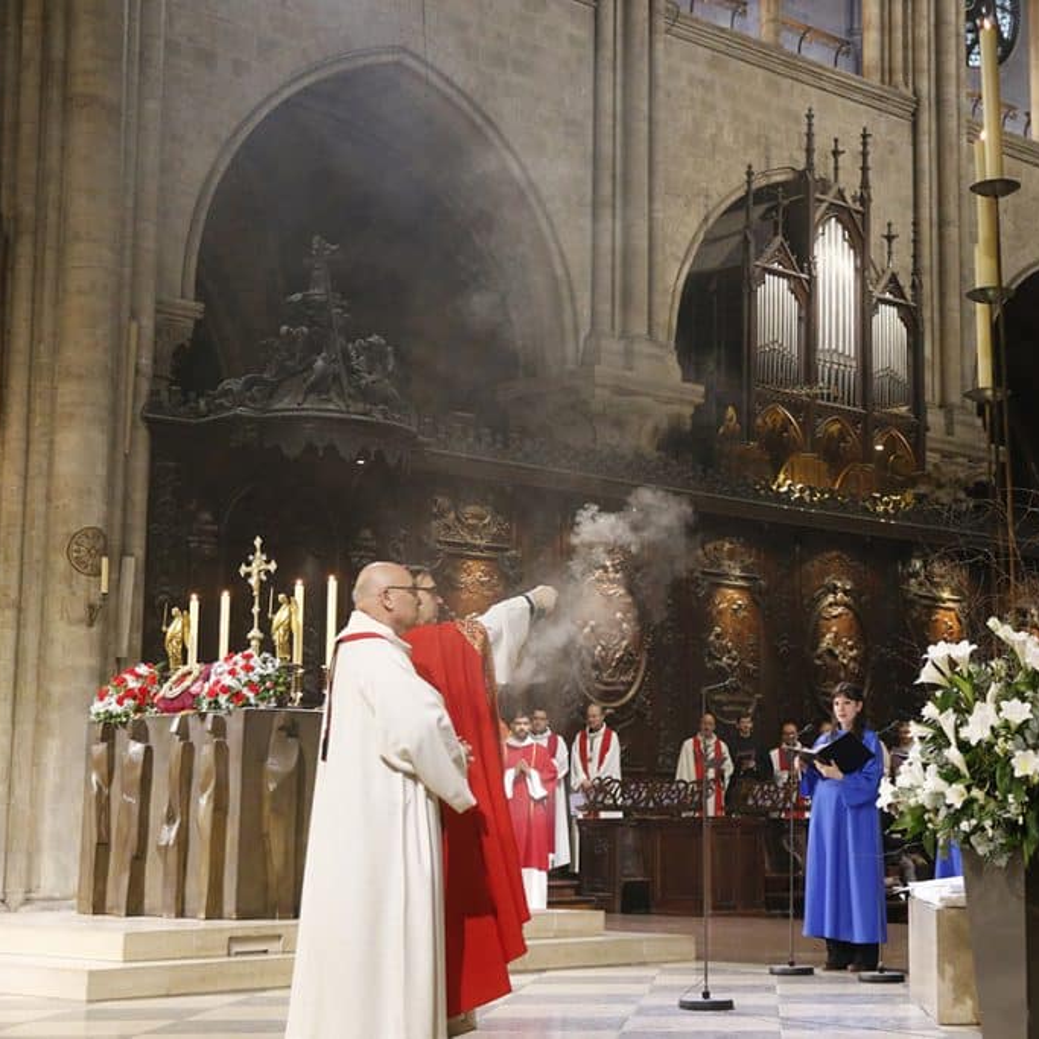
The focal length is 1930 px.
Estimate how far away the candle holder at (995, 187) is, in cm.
646.9
